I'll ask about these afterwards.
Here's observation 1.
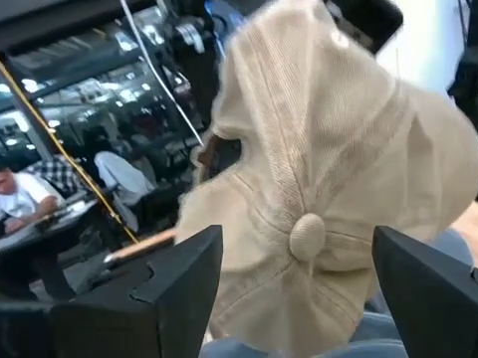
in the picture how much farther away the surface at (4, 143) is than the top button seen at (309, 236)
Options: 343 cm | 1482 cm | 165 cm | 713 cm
343 cm
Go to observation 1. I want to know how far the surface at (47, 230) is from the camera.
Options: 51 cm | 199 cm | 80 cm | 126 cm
199 cm
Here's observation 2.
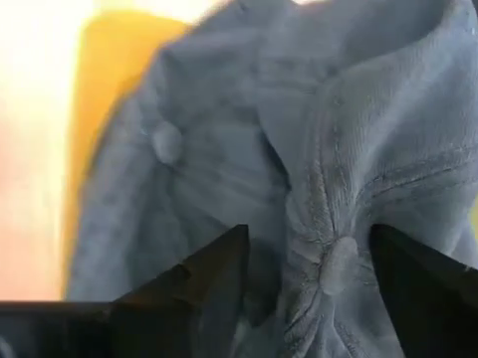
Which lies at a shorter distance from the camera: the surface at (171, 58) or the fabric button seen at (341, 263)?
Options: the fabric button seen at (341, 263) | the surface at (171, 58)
the fabric button seen at (341, 263)
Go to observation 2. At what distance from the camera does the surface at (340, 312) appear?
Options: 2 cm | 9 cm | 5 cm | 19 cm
9 cm
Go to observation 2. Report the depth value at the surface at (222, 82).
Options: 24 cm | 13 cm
13 cm
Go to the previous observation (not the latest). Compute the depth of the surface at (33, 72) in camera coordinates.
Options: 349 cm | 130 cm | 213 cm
349 cm
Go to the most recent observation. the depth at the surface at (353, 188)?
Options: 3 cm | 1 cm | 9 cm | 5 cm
9 cm
